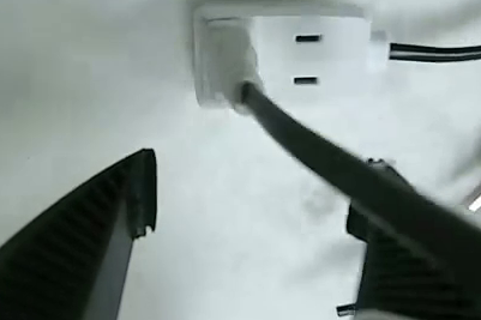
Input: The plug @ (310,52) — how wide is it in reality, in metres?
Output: 0.028 metres
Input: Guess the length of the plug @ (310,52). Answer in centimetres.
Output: 5.6 centimetres
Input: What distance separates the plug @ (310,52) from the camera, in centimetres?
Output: 15.3 centimetres
